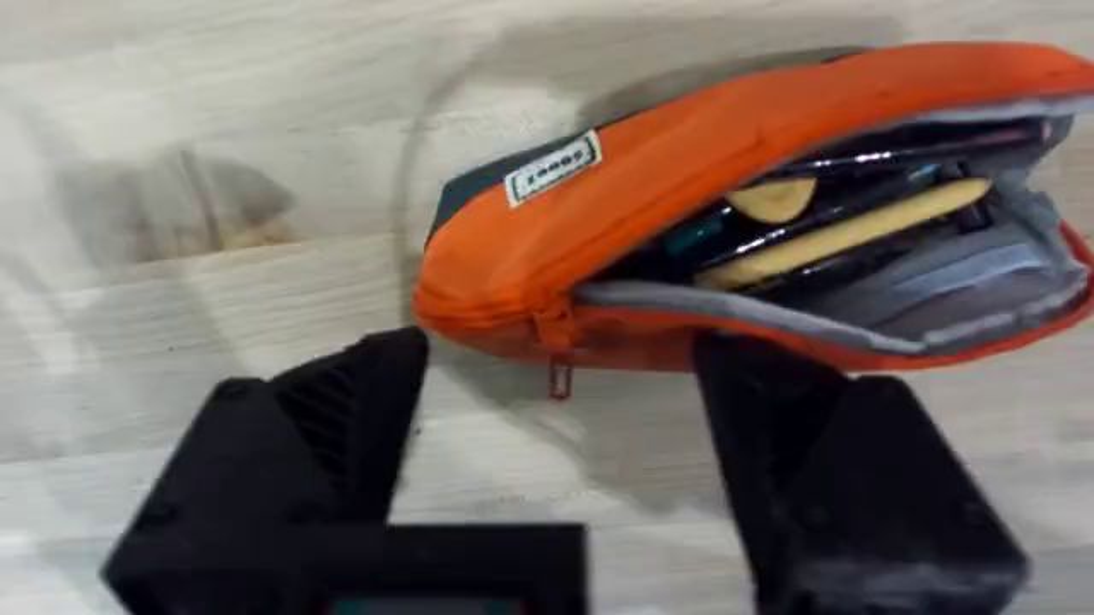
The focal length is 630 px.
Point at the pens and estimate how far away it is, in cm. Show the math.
Location: (855, 231)
Edges: (709, 284), (989, 183)
Size in the image = sqrt((989 - 709)^2 + (284 - 183)^2) = 298 px
True size ≈ 10.6 cm
Depth = focal length * true size / size in the image = 630 * 10.6 / 298 = 22.4 cm
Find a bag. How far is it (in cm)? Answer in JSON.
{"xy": [684, 205], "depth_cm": 16.8}
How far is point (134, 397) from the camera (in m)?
0.30
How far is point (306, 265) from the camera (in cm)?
28.1
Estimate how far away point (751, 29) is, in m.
0.25
